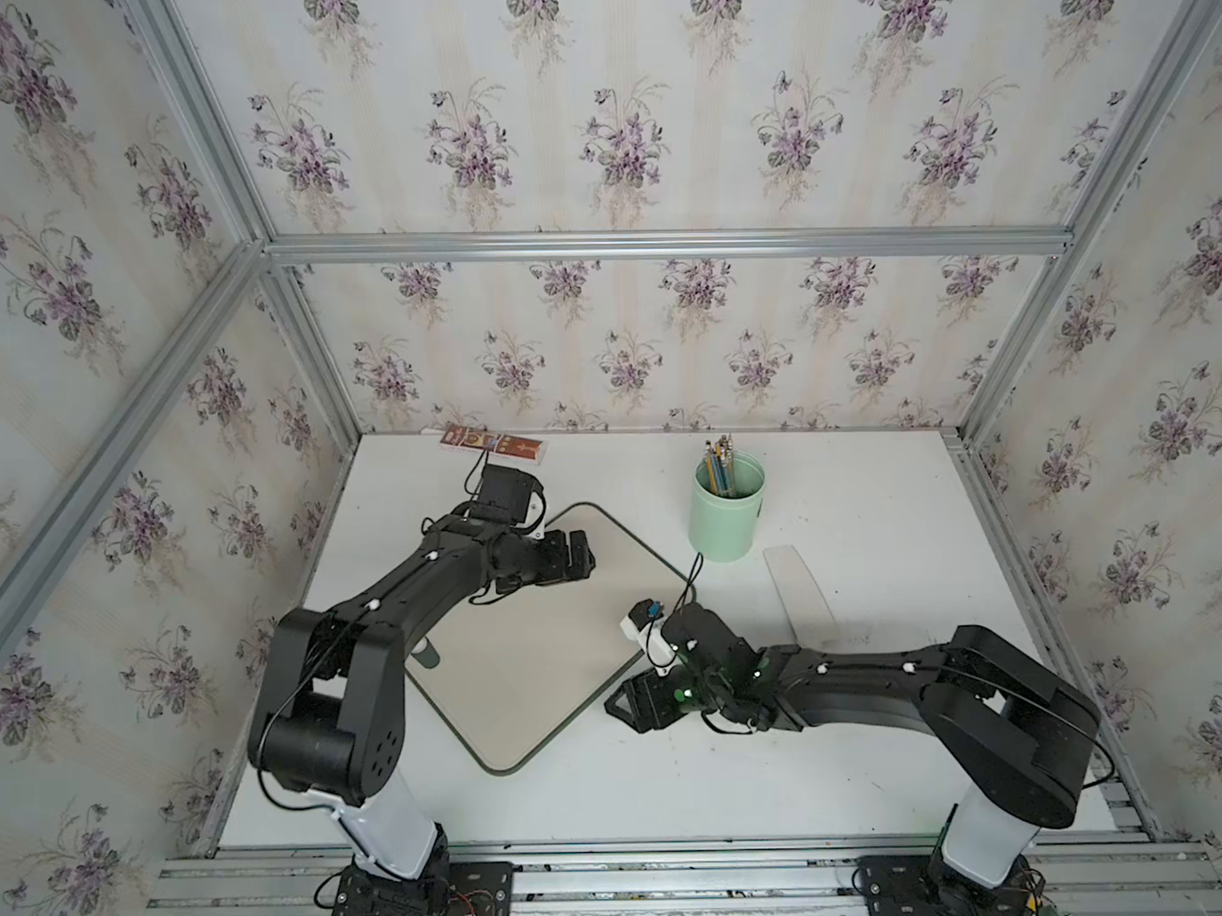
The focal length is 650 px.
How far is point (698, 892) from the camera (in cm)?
76.5
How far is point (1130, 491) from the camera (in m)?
0.910
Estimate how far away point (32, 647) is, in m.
0.616
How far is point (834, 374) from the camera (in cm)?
118.6
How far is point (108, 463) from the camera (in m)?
0.663
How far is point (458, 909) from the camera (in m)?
0.733
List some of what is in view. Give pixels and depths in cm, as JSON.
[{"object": "green pencil cup", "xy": [722, 527], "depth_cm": 101.6}, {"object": "red snack packet", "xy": [455, 437], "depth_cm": 120.5}, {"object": "coloured pencils bundle", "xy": [719, 458], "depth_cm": 95.4}]
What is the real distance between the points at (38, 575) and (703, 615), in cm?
61.8
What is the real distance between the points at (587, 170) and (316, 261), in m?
0.453
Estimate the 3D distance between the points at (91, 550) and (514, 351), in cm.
66.0
